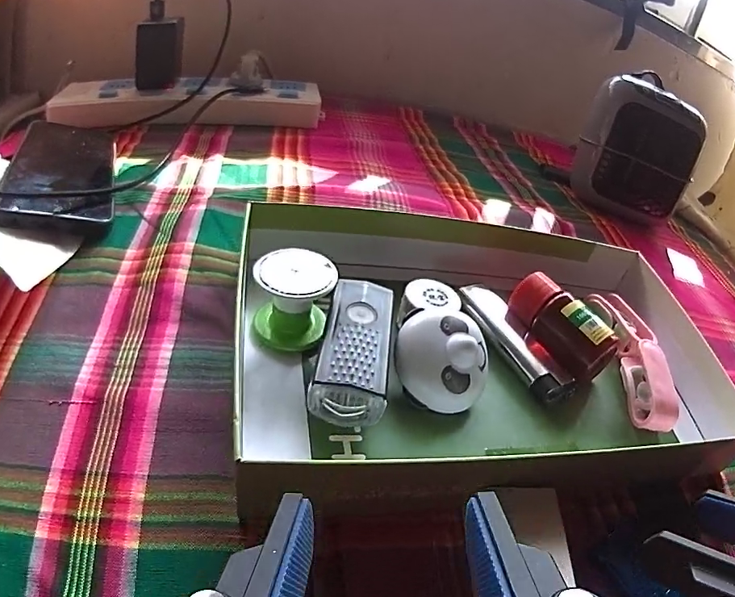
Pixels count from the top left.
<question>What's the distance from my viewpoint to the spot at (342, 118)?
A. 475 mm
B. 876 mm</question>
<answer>A.</answer>
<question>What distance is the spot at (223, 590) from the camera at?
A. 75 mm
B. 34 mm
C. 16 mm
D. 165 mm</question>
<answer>A.</answer>
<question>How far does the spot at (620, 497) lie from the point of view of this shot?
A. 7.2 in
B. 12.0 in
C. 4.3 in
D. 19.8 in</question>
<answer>A.</answer>
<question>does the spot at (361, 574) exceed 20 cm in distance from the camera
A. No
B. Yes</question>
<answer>A.</answer>
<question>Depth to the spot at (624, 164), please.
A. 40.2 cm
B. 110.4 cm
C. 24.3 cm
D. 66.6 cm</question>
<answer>A.</answer>
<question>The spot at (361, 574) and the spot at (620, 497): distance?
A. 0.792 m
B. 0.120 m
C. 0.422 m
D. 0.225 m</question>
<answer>B.</answer>
